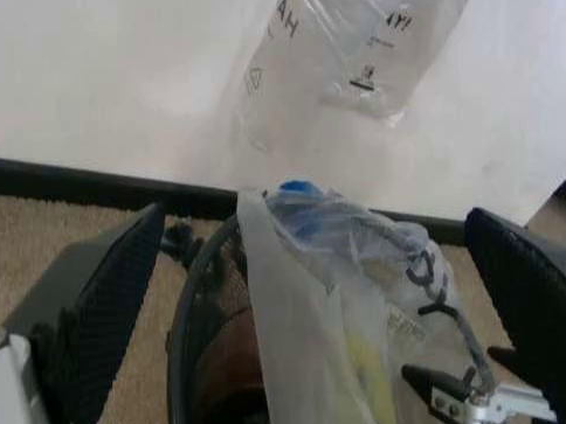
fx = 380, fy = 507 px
1. i need the depth for the spot at pixel (429, 36)
Report lengths in cm.
47.1
2. Find which of the spot at pixel (399, 290) and the spot at pixel (454, 61) lies farther from the camera.
spot at pixel (454, 61)
3. what is distance of the spot at pixel (174, 180) to the camera
Report lengths in cm.
55.8
4. what depth is the spot at pixel (380, 269) at
Report lengths in cm.
31.8
5. Depth to the spot at pixel (443, 95), please. Report lengths in cm.
53.2
